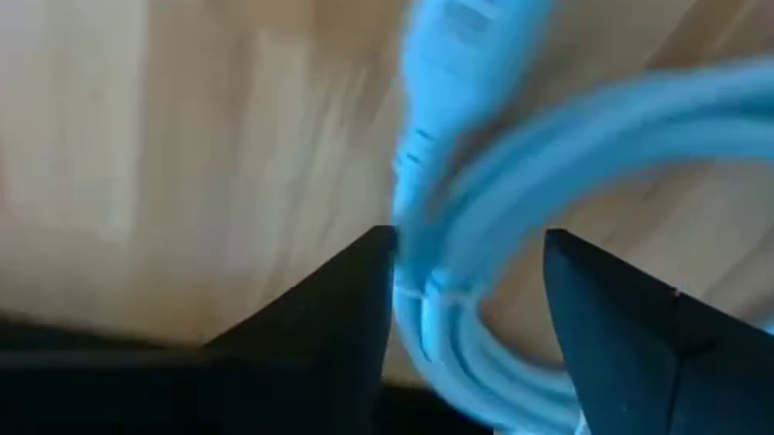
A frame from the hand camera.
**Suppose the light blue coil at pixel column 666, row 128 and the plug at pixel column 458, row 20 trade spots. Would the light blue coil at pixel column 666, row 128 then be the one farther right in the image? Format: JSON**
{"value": "no"}

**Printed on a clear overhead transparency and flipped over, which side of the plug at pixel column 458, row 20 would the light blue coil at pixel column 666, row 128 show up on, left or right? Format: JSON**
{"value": "left"}

